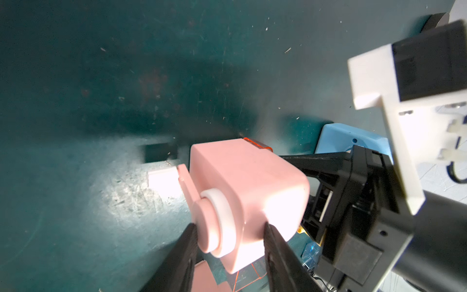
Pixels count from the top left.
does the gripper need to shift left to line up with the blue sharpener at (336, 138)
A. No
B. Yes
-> A
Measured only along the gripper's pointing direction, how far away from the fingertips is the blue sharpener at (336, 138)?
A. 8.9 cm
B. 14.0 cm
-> B
